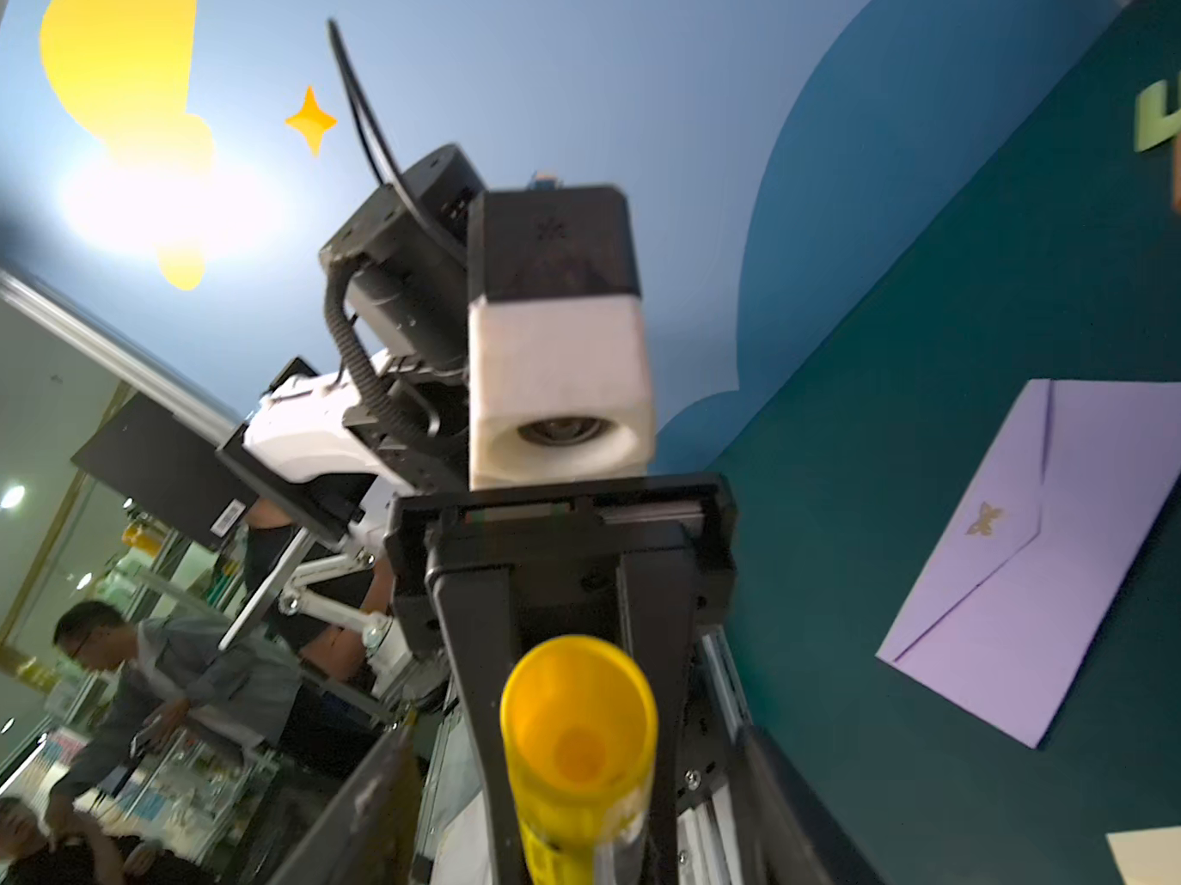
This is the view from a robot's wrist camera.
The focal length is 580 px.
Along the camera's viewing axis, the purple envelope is 35 centimeters out.
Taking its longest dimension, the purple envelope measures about 21 centimeters.
